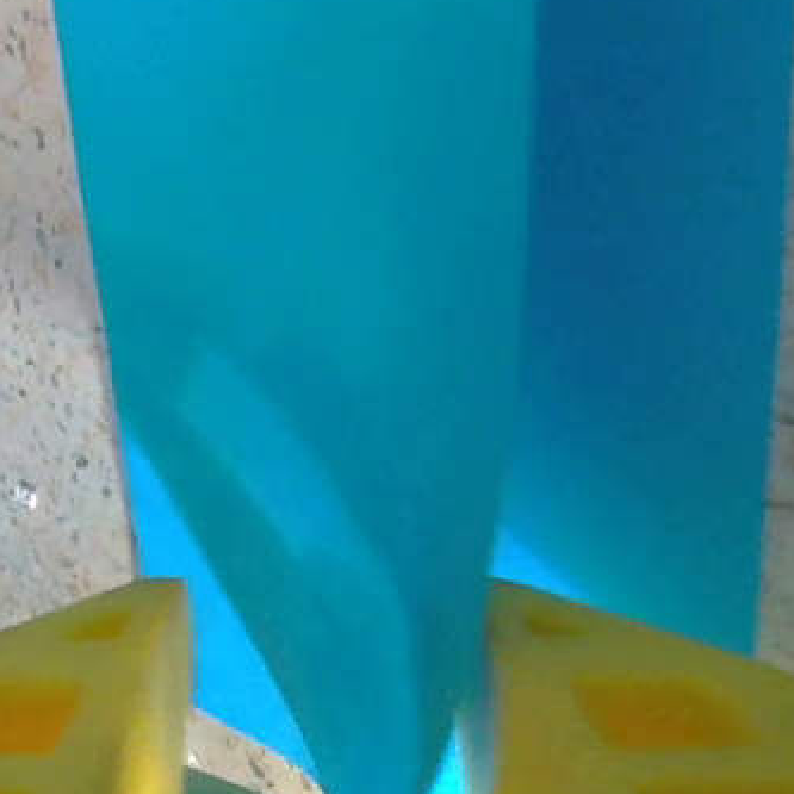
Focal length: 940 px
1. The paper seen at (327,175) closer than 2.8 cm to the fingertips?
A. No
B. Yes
A. No
